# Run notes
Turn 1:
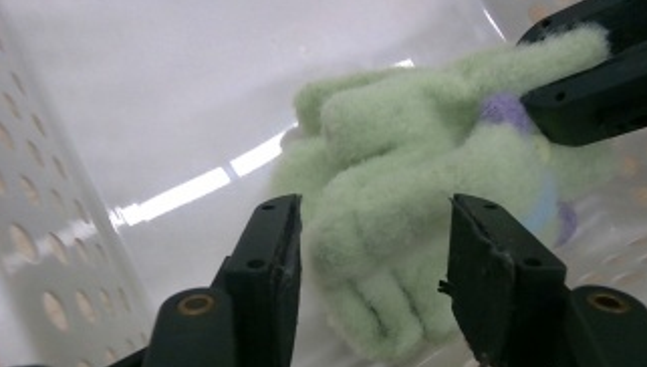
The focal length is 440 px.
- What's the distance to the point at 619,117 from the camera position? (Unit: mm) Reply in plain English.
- I'd say 116 mm.
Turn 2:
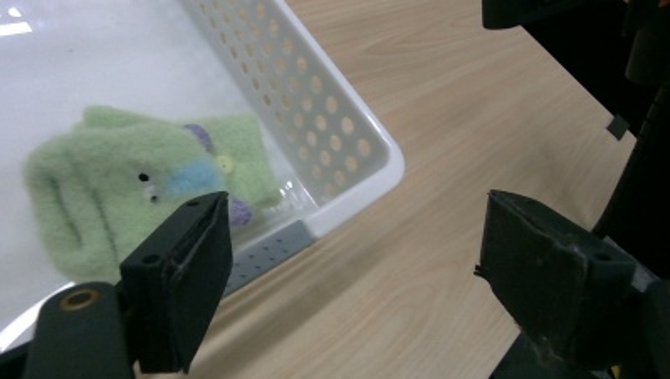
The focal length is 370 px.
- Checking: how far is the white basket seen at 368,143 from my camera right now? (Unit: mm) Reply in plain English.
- About 187 mm.
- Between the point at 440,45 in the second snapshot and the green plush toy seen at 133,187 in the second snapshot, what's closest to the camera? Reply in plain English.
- The green plush toy seen at 133,187 in the second snapshot, it seems.
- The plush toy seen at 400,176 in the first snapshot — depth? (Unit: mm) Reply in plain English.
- Estimated at 123 mm.
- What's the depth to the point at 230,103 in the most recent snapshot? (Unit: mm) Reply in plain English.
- 259 mm, roughly.
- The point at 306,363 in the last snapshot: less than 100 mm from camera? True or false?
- False
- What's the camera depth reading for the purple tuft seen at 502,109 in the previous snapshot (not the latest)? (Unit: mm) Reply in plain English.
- Looks like 127 mm.
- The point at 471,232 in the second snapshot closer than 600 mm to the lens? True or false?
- True
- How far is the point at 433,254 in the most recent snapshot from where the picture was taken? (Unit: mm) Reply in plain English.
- About 261 mm.
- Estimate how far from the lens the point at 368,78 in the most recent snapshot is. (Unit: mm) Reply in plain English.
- It's about 326 mm away.
